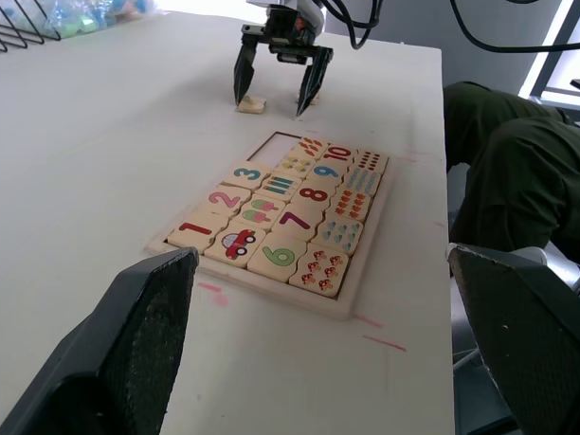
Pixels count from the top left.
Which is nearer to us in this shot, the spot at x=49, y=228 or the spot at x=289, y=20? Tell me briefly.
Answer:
Pretty sure it's the spot at x=49, y=228.
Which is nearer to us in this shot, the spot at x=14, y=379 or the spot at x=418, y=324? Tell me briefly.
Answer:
Pretty sure it's the spot at x=14, y=379.
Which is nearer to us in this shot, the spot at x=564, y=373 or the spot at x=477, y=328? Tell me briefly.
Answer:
Pretty sure it's the spot at x=564, y=373.
